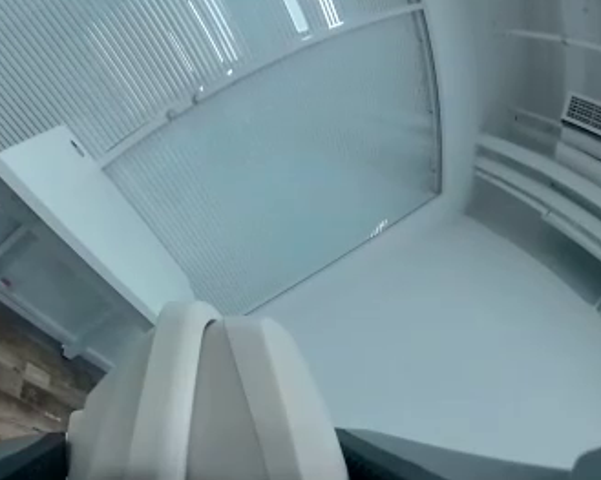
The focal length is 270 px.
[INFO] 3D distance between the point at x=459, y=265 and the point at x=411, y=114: 0.846 meters
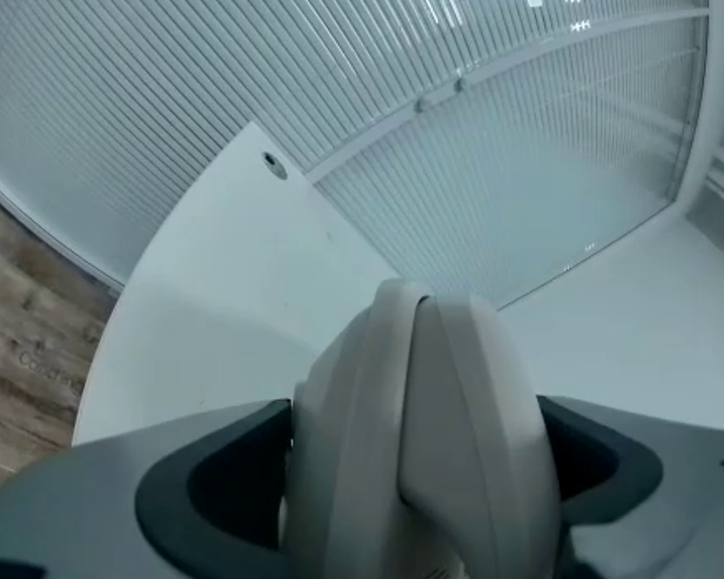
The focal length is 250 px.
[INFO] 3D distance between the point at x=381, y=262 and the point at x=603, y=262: 1.216 meters
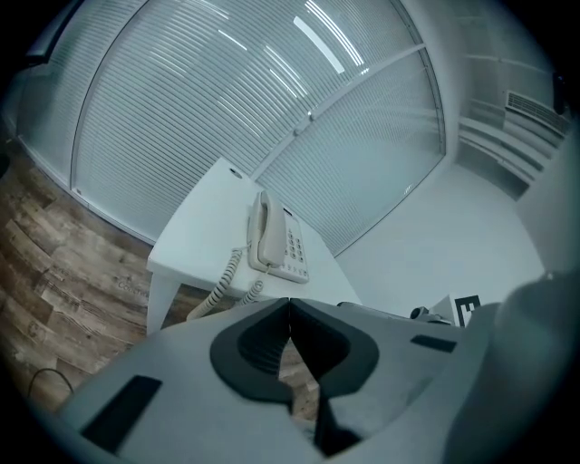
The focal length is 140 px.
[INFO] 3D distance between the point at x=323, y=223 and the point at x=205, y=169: 0.825 meters
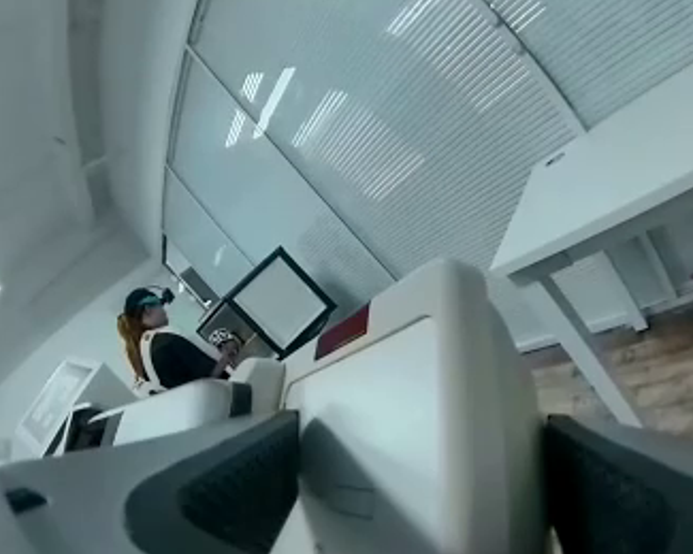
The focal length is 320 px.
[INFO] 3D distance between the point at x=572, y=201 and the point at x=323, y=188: 1.203 meters
